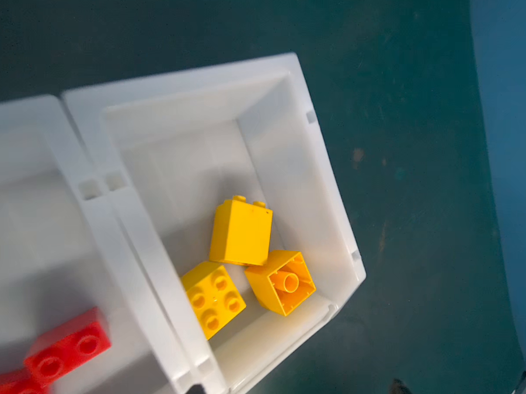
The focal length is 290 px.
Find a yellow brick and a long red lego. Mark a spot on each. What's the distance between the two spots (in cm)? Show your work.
Yellow brick: pixel (242, 220), depth ≈ 20.0 cm
Long red lego: pixel (73, 342), depth ≈ 15.3 cm
Gap in the image plane ≈ 9.9 cm
Depth gap = 20.0 - 15.3 = 4.7 cm
Straight-line distance = √(gap in the image plane² + depth gap²) = √(9.9² + 4.7²) = 11.0 cm
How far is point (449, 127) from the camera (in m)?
0.403
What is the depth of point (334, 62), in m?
0.289
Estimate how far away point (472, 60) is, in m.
0.443
